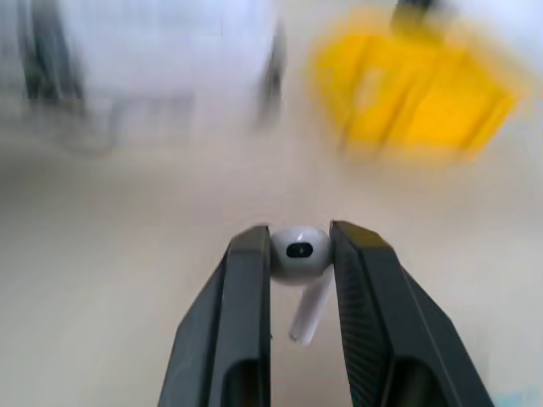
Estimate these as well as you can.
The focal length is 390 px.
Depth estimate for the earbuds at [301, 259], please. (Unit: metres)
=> About 0.095 metres from the camera.
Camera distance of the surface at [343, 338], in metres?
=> It's 0.081 metres away.
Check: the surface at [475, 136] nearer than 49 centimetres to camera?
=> yes
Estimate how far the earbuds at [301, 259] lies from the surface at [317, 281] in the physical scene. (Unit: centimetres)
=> approx 1.0 centimetres
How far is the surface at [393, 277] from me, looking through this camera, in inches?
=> Depth: 2.7 inches.
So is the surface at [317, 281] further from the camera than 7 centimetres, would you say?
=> yes
